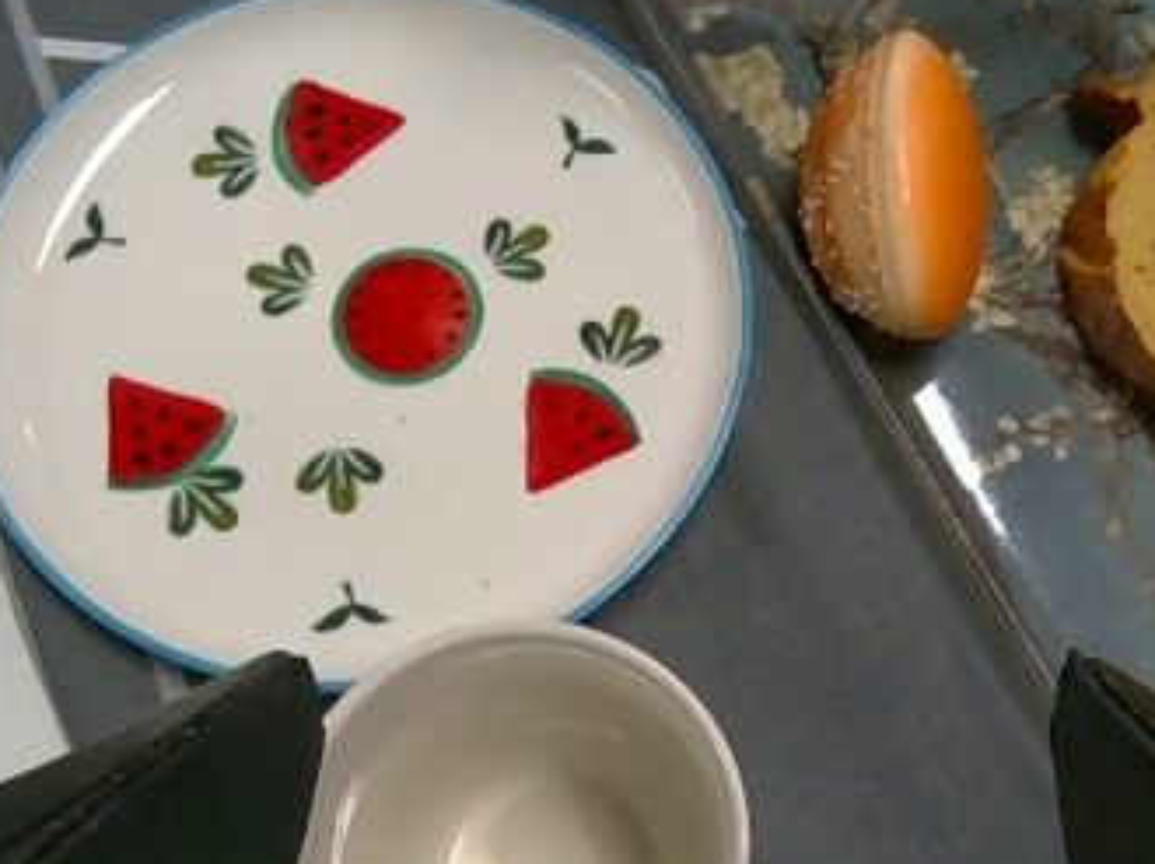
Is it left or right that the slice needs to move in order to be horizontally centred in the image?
right
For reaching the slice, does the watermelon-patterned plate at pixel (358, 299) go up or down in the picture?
up
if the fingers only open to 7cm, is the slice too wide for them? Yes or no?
no
